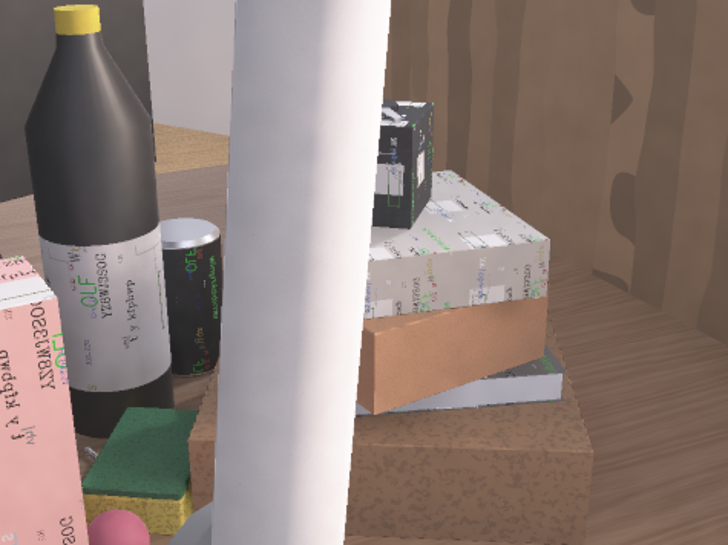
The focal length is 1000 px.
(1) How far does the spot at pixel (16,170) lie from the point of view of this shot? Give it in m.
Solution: around 0.895 m
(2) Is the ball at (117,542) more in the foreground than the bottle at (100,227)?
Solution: yes
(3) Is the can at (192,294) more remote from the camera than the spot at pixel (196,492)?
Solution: yes
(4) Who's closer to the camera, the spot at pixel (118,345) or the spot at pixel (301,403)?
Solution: the spot at pixel (301,403)
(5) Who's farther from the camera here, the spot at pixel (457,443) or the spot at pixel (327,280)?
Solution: the spot at pixel (457,443)
